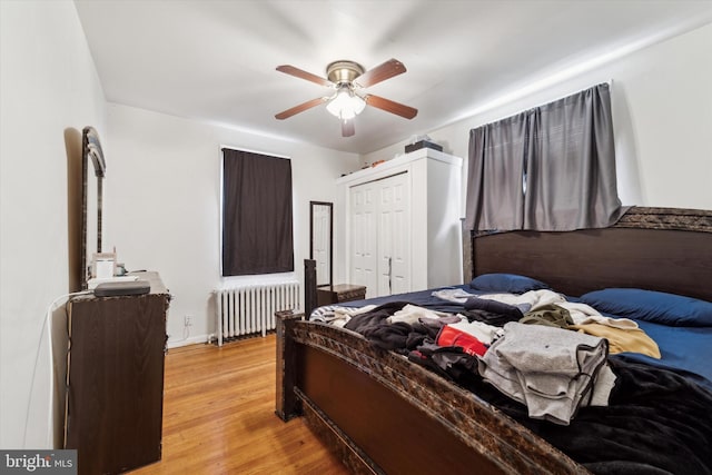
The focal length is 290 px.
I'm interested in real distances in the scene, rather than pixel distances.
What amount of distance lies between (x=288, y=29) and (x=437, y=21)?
3.25 feet

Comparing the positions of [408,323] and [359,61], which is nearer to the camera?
[408,323]

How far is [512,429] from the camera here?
749mm

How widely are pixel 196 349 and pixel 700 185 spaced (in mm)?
4614

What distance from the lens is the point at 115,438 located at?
1498mm

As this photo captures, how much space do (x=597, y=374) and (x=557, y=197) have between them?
85.3 inches

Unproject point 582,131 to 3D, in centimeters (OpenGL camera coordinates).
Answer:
(188, 88, -239)

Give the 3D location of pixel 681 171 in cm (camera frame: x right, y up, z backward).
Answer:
(232, 47, -205)

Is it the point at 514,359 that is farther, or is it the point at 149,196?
the point at 149,196

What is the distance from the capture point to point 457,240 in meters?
3.45

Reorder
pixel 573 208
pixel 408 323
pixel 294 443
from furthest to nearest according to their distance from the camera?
pixel 573 208
pixel 294 443
pixel 408 323

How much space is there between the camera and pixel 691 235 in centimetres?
198

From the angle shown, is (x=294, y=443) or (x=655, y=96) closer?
(x=294, y=443)

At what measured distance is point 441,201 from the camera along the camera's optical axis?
3.28 meters

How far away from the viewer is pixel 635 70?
223 centimetres

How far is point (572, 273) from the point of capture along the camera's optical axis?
2506mm

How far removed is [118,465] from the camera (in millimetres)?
1503

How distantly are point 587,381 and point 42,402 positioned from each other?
2.02m

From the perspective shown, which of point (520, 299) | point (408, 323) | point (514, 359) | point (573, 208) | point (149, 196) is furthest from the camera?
point (149, 196)

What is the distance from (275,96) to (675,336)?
3408 millimetres

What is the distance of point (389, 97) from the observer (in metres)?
2.88

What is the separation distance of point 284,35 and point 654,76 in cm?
274

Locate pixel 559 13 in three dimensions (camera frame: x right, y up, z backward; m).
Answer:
(1.29, 1.42, -1.83)
